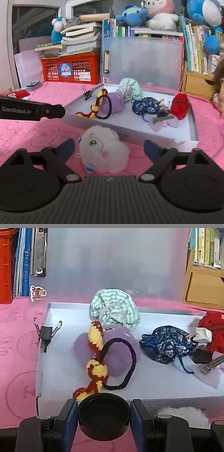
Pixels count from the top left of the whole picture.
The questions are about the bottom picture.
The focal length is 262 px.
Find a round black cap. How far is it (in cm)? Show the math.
Position in the image: (104, 417)
Endpoints: (104, 392), (104, 440)
Span in the image = 440 - 392 = 48 px
Real span ≈ 3.0 cm
Depth = focal length × real span / span in the image = 262 × 3.0 / 48 = 16.4 cm
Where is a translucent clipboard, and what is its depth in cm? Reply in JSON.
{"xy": [110, 245], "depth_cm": 48.1}
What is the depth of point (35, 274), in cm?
45.0
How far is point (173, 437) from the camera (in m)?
0.083
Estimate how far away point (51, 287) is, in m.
0.471
